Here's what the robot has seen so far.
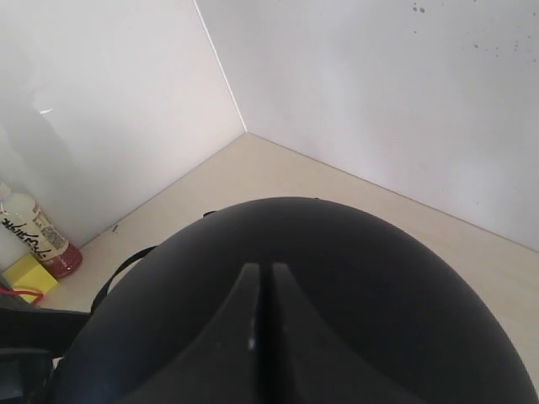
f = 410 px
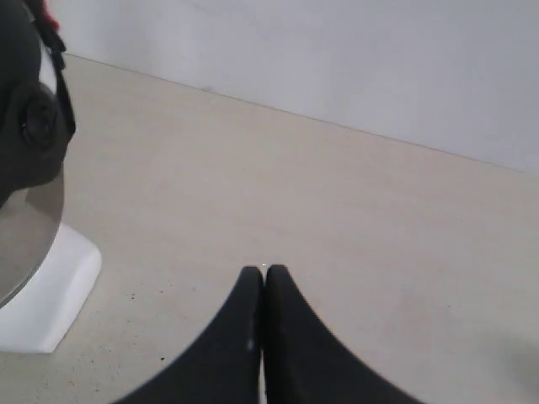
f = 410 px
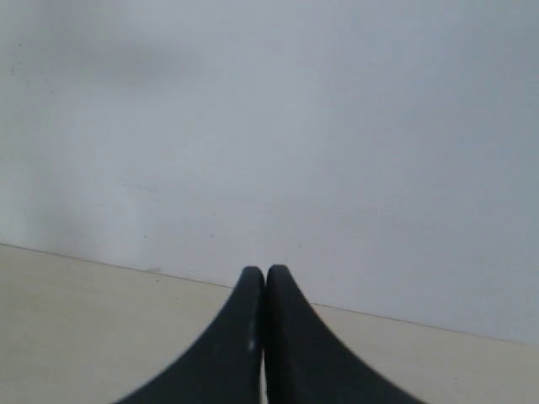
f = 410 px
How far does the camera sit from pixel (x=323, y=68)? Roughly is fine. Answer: Along the camera's viewing axis, pixel (x=323, y=68) is 46 centimetres out.
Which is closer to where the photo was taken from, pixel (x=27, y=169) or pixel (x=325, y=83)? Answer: The nearer to the camera, of pixel (x=27, y=169) and pixel (x=325, y=83), is pixel (x=325, y=83).
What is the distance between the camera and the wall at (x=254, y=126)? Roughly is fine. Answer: Measured from the camera, the wall at (x=254, y=126) is 51 centimetres away.
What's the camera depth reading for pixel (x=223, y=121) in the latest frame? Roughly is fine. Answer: The distance from the camera to pixel (x=223, y=121) in the latest frame comes out to 51 centimetres.
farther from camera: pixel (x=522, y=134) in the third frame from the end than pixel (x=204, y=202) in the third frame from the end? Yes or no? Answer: No
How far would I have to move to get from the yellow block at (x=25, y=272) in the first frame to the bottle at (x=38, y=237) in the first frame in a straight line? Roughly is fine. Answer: The estimated distance from the bottle at (x=38, y=237) in the first frame to the yellow block at (x=25, y=272) in the first frame is 8 centimetres.
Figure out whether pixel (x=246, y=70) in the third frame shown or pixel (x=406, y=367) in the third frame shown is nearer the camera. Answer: Weighing pixel (x=406, y=367) in the third frame shown against pixel (x=246, y=70) in the third frame shown for camera distance, the nearer is pixel (x=246, y=70) in the third frame shown.
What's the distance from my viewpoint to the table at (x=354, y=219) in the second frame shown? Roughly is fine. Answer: The camera sees the table at (x=354, y=219) in the second frame shown at a depth of 59 centimetres.
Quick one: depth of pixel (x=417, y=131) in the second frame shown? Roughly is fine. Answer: Pixel (x=417, y=131) in the second frame shown appears at a camera distance of 70 centimetres.
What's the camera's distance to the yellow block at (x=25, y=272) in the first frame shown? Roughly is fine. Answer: Seen from the camera, the yellow block at (x=25, y=272) in the first frame shown lies at a depth of 82 centimetres.
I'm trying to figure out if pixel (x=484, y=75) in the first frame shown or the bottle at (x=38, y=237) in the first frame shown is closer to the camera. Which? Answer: Depth-wise, of pixel (x=484, y=75) in the first frame shown and the bottle at (x=38, y=237) in the first frame shown, the nearer is pixel (x=484, y=75) in the first frame shown.
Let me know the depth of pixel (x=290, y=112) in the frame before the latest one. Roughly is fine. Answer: Pixel (x=290, y=112) in the frame before the latest one has a depth from the camera of 73 centimetres.
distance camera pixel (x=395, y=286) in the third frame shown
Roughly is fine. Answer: Looking through the camera, pixel (x=395, y=286) in the third frame shown is about 60 centimetres away.
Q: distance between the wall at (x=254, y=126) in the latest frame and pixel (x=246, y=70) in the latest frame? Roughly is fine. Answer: Taking depth into account, the wall at (x=254, y=126) in the latest frame and pixel (x=246, y=70) in the latest frame are 7 centimetres apart.
